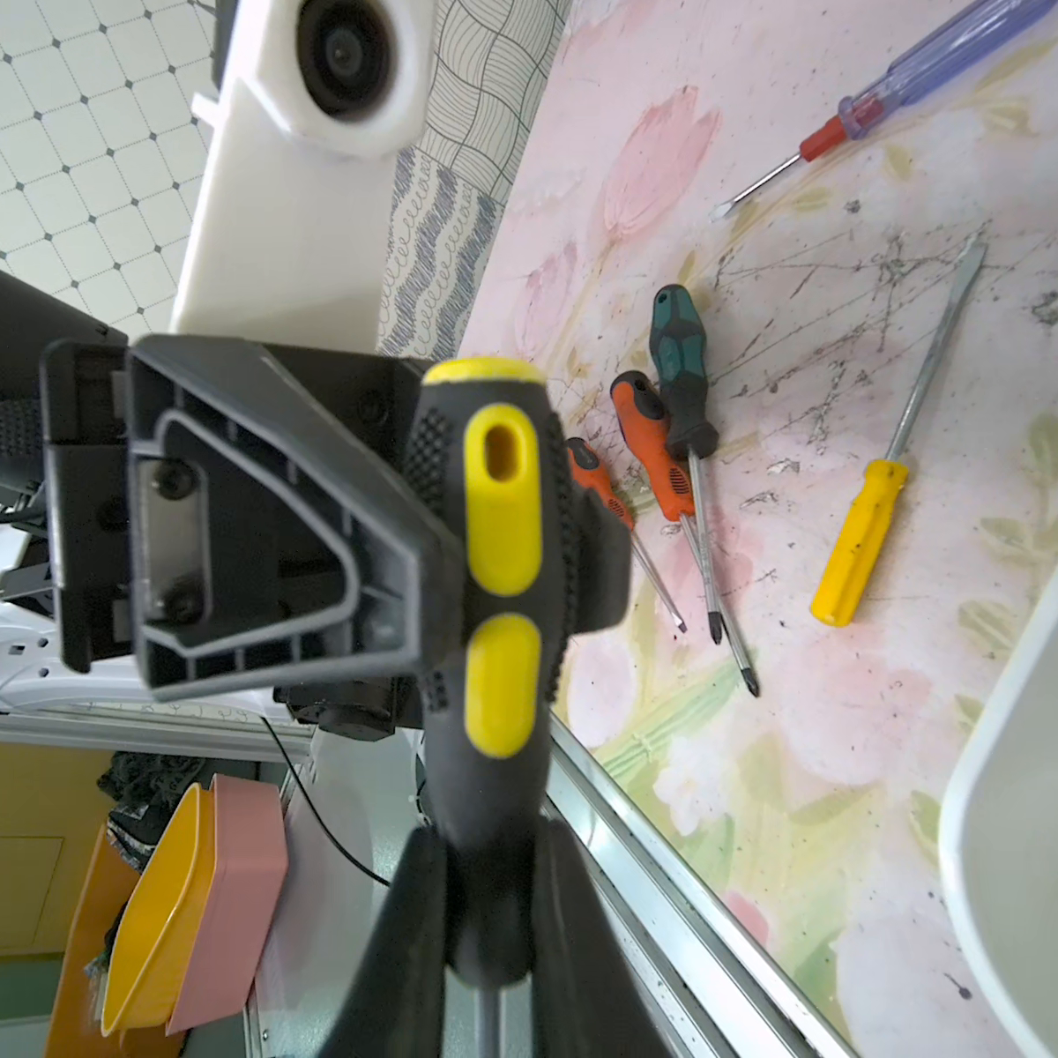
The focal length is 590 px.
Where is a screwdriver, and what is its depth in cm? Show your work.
Position in the image: (500, 549)
Edge pixels: (479, 358), (526, 974)
Size in pixels = √((526 − 479)² + (974 − 358)²) = 618 px
True size ≈ 8.1 cm
Distance = focal length × true size ÷ size in pixels = 590 × 8.1 ÷ 618 = 7.7 cm
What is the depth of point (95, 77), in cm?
53.2
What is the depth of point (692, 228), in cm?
40.4
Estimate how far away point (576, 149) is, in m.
0.564
